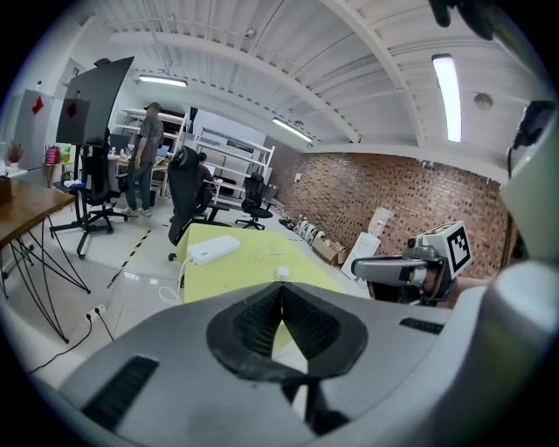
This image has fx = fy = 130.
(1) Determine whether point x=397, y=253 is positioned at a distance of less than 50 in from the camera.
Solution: No.
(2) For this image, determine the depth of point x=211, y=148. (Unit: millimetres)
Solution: 2971 mm.
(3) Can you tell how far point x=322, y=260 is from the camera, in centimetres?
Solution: 247.1 cm.
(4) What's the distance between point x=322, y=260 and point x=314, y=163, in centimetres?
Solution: 291.8 cm.
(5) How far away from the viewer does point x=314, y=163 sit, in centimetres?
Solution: 386.5 cm.
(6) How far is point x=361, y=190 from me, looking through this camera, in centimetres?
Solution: 248.8 cm.
